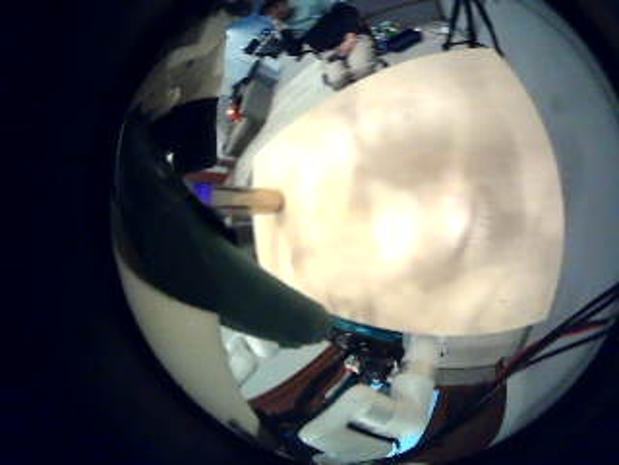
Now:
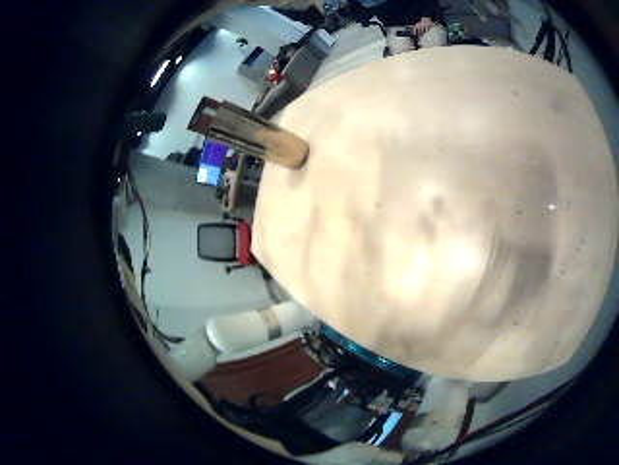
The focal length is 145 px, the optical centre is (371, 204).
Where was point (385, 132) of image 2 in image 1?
[327, 177]
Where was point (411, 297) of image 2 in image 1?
[365, 277]
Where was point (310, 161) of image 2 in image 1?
[288, 202]
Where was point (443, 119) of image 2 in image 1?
[358, 160]
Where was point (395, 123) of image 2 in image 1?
[331, 169]
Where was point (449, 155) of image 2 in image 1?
[364, 187]
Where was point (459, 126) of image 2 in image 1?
[367, 164]
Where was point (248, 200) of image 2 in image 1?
[245, 239]
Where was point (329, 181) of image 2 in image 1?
[303, 217]
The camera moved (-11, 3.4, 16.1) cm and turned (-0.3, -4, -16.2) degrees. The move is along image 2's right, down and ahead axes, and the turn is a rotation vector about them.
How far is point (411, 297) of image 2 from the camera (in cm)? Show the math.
Same point in image 1: (365, 277)
Lens distortion: too large to triangulate
Depth by eye ≈ 21.1 cm
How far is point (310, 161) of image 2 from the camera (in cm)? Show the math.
Same point in image 1: (288, 202)
Lens distortion: too large to triangulate
Depth by eye ≈ 39.3 cm
